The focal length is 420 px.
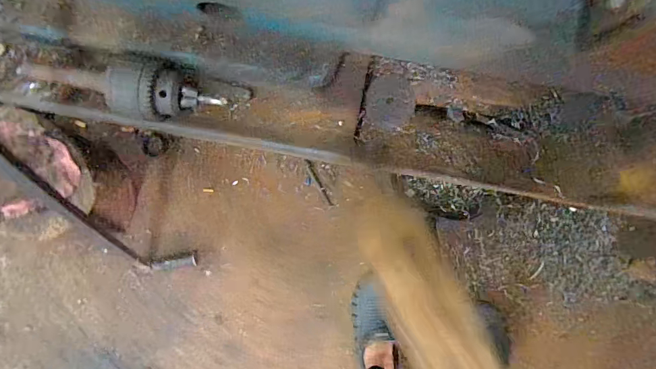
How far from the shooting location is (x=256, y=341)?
1143 millimetres

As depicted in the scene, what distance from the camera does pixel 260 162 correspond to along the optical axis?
107.2 centimetres

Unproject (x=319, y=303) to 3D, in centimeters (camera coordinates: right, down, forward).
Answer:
(-2.4, 32.8, 116.4)

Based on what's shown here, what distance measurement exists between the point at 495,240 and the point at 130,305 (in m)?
0.935

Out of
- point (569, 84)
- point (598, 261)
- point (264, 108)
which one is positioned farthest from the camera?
point (598, 261)

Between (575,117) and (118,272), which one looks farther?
(118,272)

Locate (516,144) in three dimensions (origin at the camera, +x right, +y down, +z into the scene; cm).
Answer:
(35.9, -7.5, 81.2)

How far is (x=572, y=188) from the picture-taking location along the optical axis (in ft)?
2.597

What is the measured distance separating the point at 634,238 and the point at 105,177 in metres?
1.264

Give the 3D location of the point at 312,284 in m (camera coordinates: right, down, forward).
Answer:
(-0.045, 0.274, 1.162)

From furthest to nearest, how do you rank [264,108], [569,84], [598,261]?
[598,261] > [569,84] > [264,108]

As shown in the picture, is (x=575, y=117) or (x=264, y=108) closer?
(x=264, y=108)

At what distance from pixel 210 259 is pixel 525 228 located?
798 millimetres

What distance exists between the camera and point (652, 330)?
3.572 ft

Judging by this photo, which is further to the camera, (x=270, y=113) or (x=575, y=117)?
(x=575, y=117)

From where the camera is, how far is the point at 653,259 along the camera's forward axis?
1022 millimetres

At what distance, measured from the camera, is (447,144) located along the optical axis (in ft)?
2.715

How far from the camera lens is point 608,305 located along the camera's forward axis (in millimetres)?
1089

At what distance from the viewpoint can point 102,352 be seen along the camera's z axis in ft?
3.503

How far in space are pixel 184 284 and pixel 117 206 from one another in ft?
0.839

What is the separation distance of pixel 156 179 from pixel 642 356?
1340 mm

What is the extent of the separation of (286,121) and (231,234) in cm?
50.5

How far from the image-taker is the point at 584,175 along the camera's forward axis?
0.779 metres
